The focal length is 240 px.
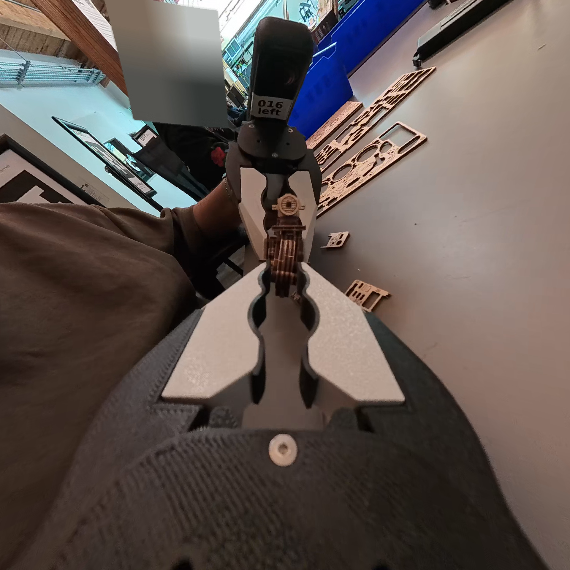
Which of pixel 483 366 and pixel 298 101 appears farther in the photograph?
pixel 298 101

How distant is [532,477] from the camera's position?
0.097 meters

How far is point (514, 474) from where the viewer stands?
0.330ft

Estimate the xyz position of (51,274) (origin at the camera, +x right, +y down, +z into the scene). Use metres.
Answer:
(-0.249, -0.011, 0.254)

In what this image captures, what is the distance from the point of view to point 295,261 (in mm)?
142

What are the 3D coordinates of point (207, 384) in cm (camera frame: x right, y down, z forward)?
(-2.2, 2.8, 6.7)

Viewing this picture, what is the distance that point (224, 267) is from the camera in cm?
90.0

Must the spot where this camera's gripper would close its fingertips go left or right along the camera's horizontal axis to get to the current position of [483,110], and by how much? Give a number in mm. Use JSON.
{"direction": "right", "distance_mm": 202}

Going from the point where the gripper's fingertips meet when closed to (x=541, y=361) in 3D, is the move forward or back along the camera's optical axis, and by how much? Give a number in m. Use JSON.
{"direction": "back", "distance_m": 0.038}

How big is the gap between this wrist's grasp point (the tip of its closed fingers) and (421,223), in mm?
140

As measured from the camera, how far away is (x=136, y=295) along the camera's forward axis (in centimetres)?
28.2

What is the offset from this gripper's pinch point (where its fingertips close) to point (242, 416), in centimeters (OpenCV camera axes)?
(-3.8, 13.5, 6.5)

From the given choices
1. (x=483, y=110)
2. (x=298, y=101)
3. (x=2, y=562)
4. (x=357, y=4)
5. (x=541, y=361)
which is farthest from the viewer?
(x=357, y=4)

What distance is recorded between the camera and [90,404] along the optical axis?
19.6 cm

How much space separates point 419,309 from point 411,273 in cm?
3.4

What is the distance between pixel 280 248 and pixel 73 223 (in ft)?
1.036

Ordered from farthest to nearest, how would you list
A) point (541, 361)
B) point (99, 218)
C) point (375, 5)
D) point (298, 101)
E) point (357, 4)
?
point (357, 4), point (375, 5), point (298, 101), point (99, 218), point (541, 361)

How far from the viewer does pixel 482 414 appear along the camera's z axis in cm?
11.7

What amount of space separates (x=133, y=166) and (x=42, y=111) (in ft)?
3.857

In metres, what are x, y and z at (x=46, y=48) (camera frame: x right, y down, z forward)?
(-3.573, -3.551, 3.587)

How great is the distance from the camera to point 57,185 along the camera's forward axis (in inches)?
26.77

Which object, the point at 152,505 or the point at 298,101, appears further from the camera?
the point at 298,101

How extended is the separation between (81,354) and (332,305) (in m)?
0.246

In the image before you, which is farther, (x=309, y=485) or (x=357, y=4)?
(x=357, y=4)

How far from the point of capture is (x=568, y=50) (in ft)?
0.702

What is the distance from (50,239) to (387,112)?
0.501 m

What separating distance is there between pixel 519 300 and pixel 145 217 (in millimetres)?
460
